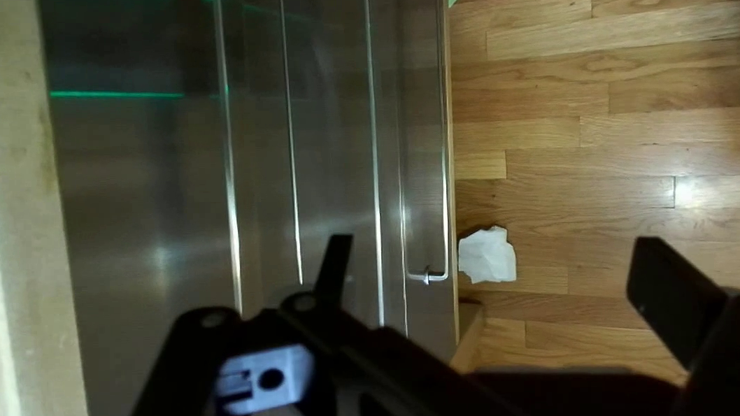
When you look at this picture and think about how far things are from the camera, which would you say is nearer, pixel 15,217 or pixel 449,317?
Pixel 15,217
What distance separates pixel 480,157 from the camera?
About 1017 mm
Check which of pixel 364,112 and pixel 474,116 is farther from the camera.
Pixel 474,116
